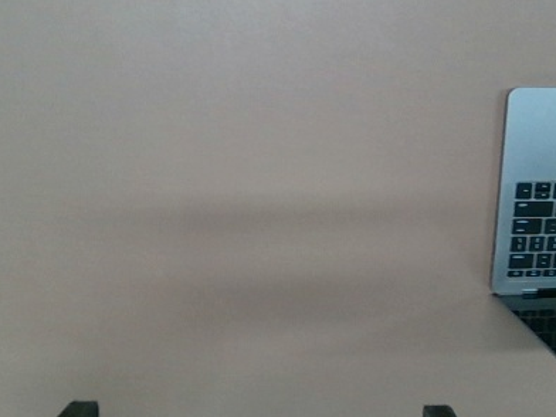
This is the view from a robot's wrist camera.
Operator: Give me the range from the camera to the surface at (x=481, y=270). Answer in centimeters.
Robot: 55.8 cm
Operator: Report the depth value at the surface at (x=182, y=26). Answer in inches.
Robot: 19.5 in
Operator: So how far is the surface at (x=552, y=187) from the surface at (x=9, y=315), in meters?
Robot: 0.556 m
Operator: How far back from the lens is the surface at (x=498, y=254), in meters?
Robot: 0.550 m
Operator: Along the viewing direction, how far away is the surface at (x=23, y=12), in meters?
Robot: 0.489 m
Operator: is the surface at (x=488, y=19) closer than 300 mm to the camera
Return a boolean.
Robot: false
